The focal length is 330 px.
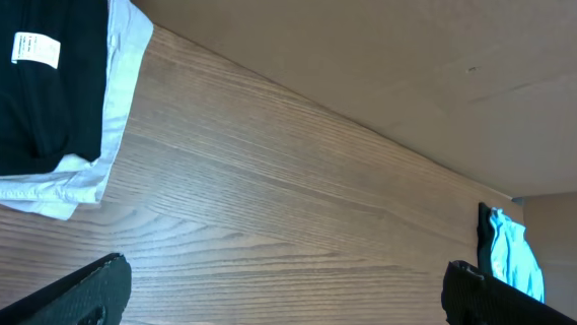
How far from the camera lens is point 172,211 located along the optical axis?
0.427 metres

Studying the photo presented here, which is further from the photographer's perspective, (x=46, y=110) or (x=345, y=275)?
(x=345, y=275)

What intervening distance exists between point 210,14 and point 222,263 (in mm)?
329

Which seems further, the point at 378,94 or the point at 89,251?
the point at 378,94

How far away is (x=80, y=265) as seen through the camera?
1.178 ft

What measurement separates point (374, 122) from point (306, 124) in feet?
0.496

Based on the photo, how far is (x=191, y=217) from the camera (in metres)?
0.439

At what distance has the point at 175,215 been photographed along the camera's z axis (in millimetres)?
428

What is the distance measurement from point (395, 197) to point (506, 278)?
1.319 ft

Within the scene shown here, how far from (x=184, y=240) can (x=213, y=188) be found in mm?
80

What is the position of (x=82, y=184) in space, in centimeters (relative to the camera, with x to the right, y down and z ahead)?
(-20.4, 2.2, 32.5)

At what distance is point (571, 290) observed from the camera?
861 mm

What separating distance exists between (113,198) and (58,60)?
0.167 m

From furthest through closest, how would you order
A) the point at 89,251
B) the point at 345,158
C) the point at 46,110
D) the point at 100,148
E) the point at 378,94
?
the point at 345,158 → the point at 378,94 → the point at 89,251 → the point at 100,148 → the point at 46,110

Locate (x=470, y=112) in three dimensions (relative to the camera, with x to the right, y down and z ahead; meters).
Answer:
(0.311, -0.086, 0.559)

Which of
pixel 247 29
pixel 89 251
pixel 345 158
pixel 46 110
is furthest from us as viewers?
pixel 345 158

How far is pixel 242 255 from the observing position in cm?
47.1

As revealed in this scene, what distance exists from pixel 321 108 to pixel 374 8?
26.5 cm

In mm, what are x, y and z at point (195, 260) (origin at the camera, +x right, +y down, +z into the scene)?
(-121, 128, 431)

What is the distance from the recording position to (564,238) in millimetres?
894

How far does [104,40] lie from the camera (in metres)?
0.322

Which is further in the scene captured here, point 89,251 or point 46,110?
point 89,251

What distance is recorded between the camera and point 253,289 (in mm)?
469
